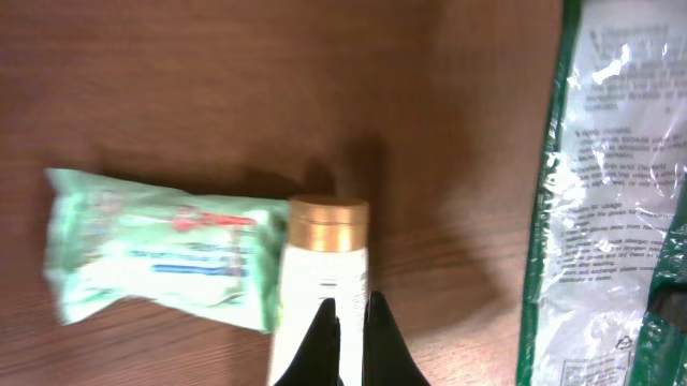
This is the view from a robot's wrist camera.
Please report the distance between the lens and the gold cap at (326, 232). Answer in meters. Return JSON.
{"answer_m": 0.192}

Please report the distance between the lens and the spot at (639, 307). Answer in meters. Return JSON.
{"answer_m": 0.317}

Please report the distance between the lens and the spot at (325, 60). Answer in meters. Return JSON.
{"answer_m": 0.227}

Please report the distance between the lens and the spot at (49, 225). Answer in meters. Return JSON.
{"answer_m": 0.197}

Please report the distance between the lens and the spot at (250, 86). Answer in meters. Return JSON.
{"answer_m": 0.217}

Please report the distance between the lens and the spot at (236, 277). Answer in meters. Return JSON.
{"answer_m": 0.194}

